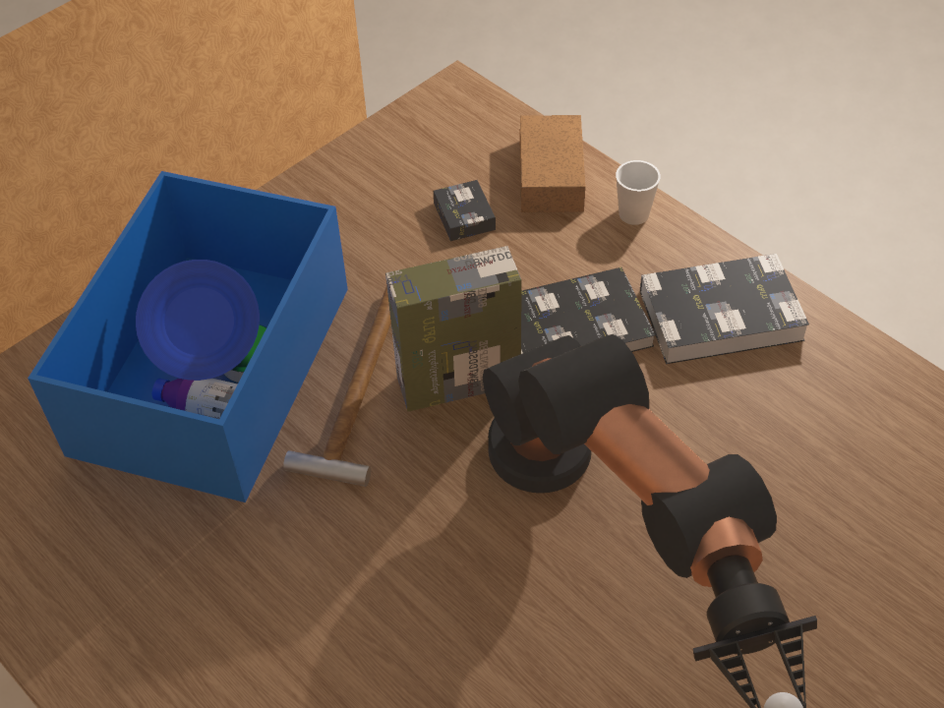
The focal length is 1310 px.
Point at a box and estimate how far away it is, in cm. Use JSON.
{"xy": [552, 163], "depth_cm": 198.5}
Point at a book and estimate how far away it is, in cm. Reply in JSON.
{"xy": [585, 312], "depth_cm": 183.7}
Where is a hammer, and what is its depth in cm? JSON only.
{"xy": [347, 414], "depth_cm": 173.6}
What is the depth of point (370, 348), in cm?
180.4
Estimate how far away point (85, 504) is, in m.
1.686
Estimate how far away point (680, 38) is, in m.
3.221
